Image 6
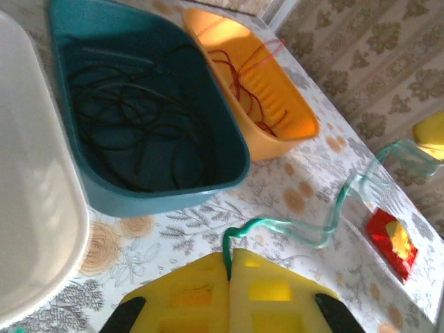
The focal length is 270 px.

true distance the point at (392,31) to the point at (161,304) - 72 cm.
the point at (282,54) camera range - 65 cm.
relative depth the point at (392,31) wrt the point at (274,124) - 15 cm.
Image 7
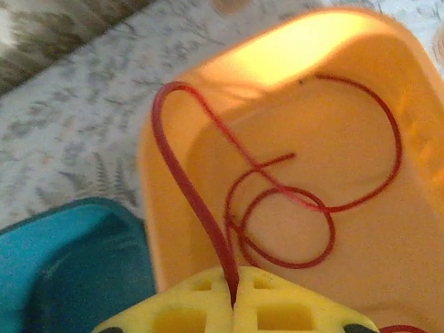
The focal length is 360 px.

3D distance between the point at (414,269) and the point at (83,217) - 21 cm.
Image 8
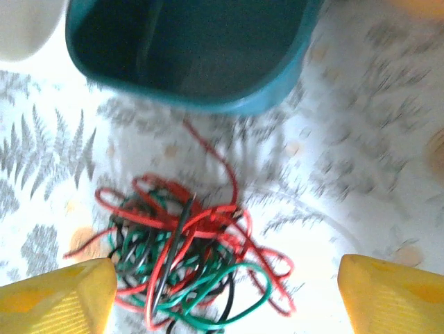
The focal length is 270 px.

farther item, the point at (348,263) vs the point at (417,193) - The point at (417,193).
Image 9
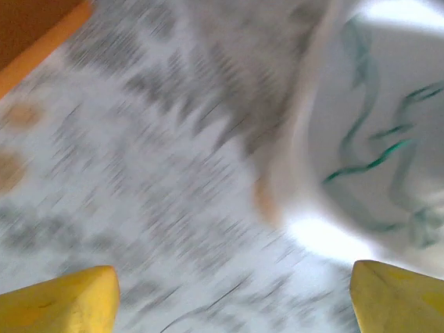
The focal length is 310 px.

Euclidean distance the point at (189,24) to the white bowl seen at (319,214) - 19 cm.
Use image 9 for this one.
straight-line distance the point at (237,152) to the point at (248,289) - 9 cm.
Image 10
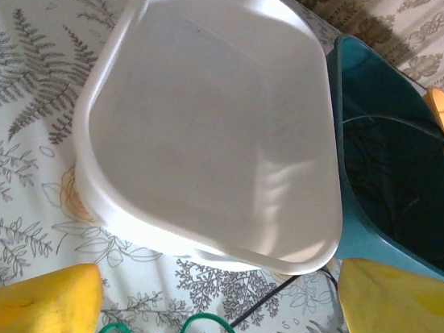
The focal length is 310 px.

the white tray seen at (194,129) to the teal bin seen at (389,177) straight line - 25 cm.
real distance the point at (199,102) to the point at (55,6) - 13 cm.
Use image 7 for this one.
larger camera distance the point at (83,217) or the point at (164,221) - The point at (83,217).
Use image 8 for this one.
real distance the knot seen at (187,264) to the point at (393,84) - 17 cm.
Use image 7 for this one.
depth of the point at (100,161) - 31 cm.
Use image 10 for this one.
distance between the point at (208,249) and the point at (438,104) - 44 cm.
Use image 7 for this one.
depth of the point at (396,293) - 20 cm.
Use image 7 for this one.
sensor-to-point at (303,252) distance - 22 cm.
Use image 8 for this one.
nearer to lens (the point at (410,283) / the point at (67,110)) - The point at (410,283).
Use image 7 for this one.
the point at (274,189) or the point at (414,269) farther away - The point at (274,189).
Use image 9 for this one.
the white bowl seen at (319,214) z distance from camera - 20 cm.
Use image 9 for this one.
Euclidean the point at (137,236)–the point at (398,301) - 15 cm.
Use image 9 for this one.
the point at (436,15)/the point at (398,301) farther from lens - The point at (436,15).
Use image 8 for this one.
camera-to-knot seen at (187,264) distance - 16 cm.
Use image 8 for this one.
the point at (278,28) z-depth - 19 cm.
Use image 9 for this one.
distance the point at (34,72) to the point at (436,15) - 33 cm.
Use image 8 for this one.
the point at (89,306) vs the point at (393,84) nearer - The point at (89,306).
